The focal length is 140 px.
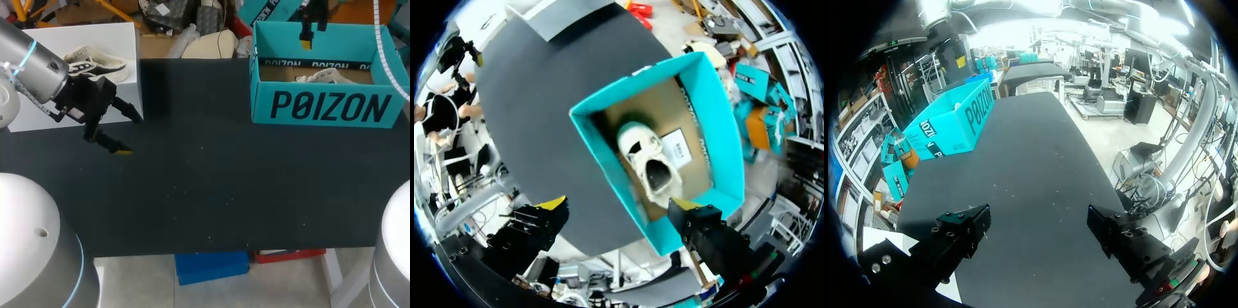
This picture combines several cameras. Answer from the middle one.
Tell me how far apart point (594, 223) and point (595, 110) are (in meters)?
0.36

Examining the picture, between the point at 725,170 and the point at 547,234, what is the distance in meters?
0.41

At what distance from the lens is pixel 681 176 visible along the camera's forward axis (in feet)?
1.24

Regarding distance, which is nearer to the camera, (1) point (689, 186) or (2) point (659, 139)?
(2) point (659, 139)

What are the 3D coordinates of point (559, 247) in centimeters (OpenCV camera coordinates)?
(-78.1, 126.9, 134.6)

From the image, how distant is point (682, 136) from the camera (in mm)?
355

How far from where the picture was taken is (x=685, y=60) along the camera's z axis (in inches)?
7.83

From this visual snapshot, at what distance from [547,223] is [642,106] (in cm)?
33.4

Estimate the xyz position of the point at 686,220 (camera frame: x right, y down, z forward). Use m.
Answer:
(0.048, 0.049, 0.077)

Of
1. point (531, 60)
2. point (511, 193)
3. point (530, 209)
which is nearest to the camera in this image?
point (530, 209)

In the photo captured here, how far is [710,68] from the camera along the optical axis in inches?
7.32

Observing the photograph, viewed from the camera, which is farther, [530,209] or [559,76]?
[559,76]

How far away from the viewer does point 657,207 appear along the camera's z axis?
1.296 ft

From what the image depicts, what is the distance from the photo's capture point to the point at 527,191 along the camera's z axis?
1.292 feet

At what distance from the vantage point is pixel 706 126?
11.74 inches

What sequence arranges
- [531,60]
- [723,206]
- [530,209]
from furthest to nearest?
1. [531,60]
2. [723,206]
3. [530,209]

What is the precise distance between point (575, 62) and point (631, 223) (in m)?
0.54

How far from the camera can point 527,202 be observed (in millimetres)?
872

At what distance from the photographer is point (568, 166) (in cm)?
37.5

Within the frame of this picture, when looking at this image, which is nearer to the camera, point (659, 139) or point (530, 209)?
point (530, 209)

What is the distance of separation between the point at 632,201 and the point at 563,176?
0.728 feet

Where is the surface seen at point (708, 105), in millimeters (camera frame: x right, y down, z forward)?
(212, -107, 257)

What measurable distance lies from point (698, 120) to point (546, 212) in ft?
1.26
